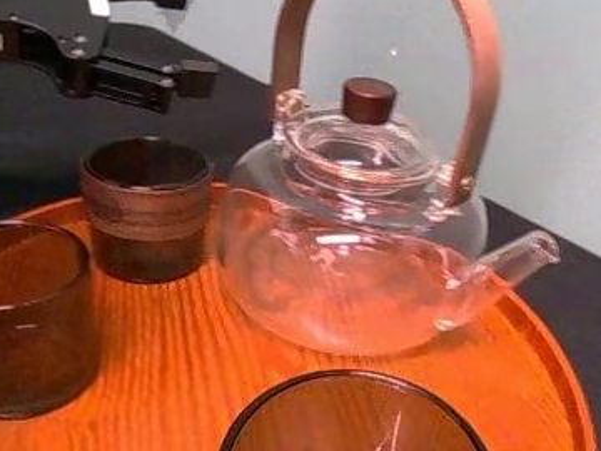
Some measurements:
Query: How far away from the viewer does pixel (139, 181) sit in centimetres? Digits only.
Result: 40.2
Query: How far away from the viewer does pixel (35, 440) sit in centimetres? Digits only.
Result: 26.9
Query: How far away from the viewer does pixel (318, 154) sit in centimetres? Digits only.
Result: 32.9
Query: How far away from the viewer does pixel (364, 364) sit in centimetres? Digits only.
Result: 33.4
Query: How far away from the viewer does pixel (344, 303) sit in centimetres? Digits only.
Result: 31.6
Query: How far away from the viewer does pixel (127, 243) sit in centimetres? Digits only.
Result: 36.2
